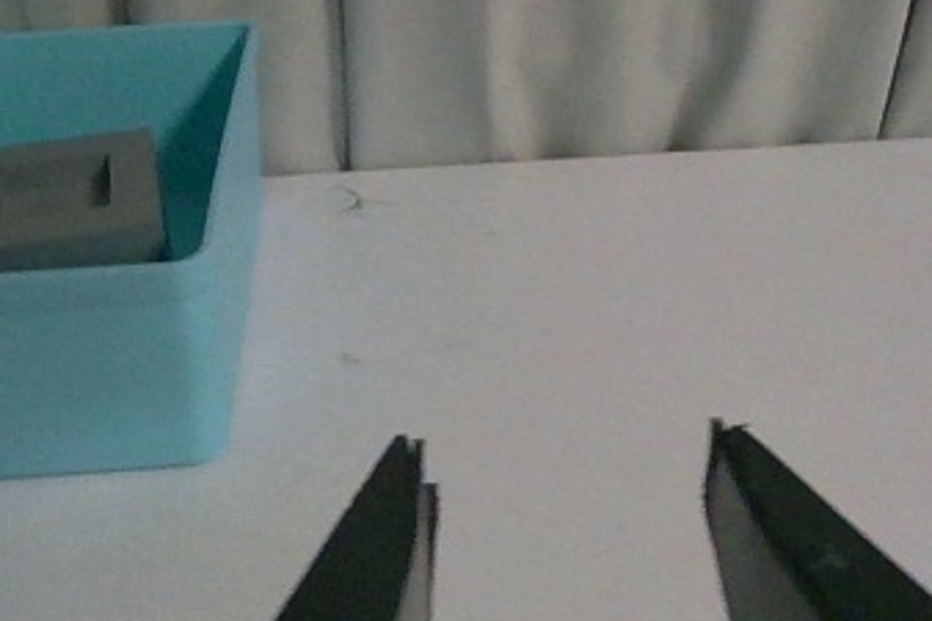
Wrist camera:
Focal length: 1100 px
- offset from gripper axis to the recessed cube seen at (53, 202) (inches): left 6.7 and down 6.3
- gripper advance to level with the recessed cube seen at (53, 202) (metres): 0.328
